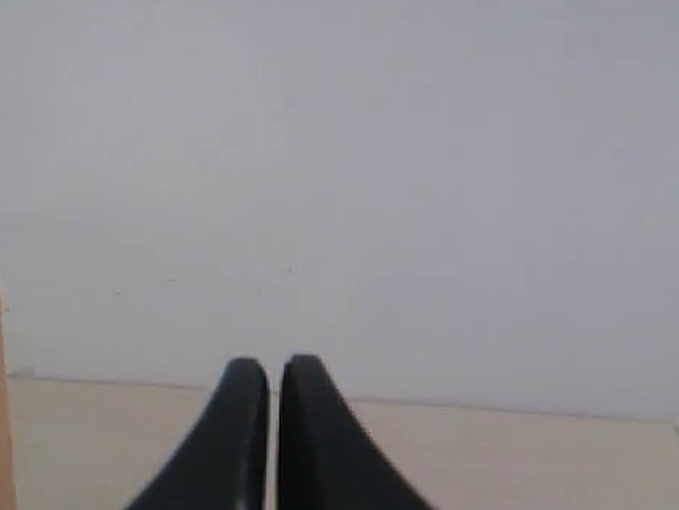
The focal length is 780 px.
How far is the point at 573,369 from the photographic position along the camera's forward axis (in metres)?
0.717

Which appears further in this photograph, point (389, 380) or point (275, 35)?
point (389, 380)

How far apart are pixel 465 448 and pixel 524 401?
85 mm

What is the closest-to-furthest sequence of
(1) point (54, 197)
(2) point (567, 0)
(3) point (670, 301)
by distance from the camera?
(2) point (567, 0)
(1) point (54, 197)
(3) point (670, 301)

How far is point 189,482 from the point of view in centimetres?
8.2

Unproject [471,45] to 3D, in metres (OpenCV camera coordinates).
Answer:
(0.101, -0.161, 0.602)

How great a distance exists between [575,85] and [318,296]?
270mm

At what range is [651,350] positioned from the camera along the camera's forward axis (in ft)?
2.330

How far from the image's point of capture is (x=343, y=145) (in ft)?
2.071

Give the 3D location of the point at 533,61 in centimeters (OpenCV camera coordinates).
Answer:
(14.9, -14.9, 60.8)

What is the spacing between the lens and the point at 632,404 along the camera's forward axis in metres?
0.733

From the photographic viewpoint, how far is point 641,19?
0.597 m

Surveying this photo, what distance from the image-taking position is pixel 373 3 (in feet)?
1.928

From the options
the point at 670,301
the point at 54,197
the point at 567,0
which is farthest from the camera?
the point at 670,301

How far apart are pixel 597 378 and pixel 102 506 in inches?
16.99

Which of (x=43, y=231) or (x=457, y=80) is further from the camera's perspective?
(x=43, y=231)

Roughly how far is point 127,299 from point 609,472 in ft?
1.400

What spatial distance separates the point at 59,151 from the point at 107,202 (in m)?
0.057

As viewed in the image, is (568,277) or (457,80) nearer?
(457,80)

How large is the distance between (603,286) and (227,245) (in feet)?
1.049

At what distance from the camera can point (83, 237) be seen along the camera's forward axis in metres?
0.658

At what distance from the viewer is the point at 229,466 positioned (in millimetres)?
86

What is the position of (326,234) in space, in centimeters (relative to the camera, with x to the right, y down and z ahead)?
(-1.1, -1.7, 66.1)
